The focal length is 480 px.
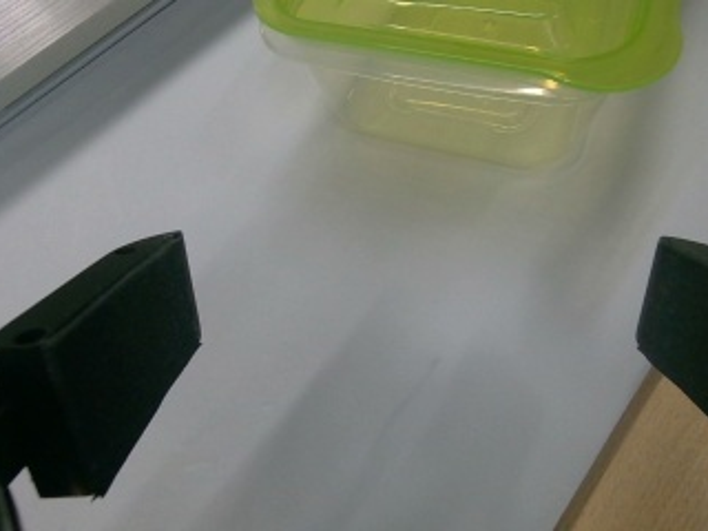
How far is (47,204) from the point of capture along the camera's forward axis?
0.185 m

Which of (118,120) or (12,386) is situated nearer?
(12,386)

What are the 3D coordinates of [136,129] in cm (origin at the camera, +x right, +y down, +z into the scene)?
(-8.6, -5.4, 19.6)

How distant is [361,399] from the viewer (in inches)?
5.08

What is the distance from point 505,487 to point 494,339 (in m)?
0.038

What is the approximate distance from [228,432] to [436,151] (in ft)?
0.362

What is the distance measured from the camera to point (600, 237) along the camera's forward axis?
0.456 ft

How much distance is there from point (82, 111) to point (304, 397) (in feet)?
0.523

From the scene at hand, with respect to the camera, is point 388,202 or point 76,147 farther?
point 76,147

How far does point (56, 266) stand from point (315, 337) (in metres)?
0.097

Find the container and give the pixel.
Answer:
(481, 67)

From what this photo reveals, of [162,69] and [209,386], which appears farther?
[162,69]

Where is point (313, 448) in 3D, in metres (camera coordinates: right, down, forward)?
(-0.010, 0.047, 0.125)

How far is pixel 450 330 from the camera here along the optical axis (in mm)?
134

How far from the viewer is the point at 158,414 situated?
13.8 cm

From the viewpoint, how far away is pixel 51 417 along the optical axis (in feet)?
0.218

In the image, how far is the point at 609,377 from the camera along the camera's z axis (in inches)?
4.73

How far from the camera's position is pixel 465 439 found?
0.392ft
